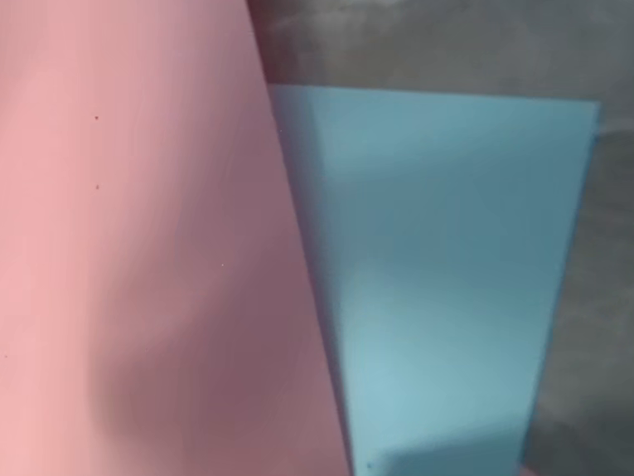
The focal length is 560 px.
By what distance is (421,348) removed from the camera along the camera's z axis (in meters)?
0.101

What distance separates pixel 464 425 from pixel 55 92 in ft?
0.457

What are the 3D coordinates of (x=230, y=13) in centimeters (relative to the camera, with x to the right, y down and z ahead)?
(-1.9, -4.5, 11.7)

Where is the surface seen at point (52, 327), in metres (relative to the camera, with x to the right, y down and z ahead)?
(-0.087, 0.028, 0.169)

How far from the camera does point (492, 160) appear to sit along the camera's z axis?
93 millimetres

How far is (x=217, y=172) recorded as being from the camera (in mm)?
122

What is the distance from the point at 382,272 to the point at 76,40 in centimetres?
10.9

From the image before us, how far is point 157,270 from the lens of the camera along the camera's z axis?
5.34 inches

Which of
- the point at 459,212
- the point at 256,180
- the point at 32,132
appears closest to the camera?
the point at 459,212

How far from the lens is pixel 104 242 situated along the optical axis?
0.486ft

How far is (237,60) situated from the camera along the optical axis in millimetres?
117

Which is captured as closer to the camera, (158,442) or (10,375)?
(158,442)

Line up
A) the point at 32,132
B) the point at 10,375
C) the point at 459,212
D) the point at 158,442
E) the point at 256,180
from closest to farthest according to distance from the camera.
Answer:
the point at 459,212 < the point at 256,180 < the point at 158,442 < the point at 32,132 < the point at 10,375

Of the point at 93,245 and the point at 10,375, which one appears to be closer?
the point at 93,245

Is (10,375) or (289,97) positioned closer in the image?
(289,97)

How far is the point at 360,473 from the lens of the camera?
0.108m

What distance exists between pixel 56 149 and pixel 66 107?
0.044ft

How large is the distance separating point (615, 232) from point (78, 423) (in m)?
0.146

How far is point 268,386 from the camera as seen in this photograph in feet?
0.389

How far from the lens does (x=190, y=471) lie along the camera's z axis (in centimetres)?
13.4

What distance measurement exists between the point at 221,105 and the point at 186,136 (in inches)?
0.49

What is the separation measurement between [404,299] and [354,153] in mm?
25

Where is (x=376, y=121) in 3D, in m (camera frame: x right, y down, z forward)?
(0.009, -0.019, 0.102)
